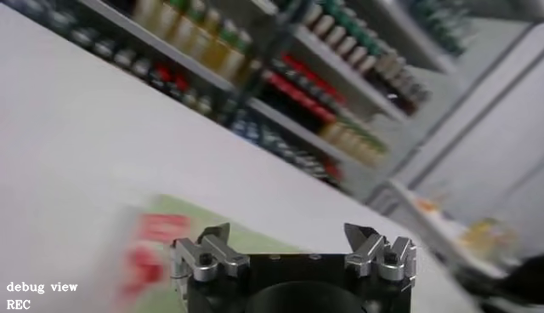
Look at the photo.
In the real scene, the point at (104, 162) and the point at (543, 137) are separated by 3.68 m, point to point.
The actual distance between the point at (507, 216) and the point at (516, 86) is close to 1.59 m.
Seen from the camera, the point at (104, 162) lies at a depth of 0.28 m.
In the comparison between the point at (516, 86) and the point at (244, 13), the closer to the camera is the point at (244, 13).
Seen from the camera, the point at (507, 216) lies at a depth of 3.15 m.
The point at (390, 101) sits 1.52 m from the camera.
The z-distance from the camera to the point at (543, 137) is 2.68 m.
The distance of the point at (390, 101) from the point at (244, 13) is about 0.89 m.
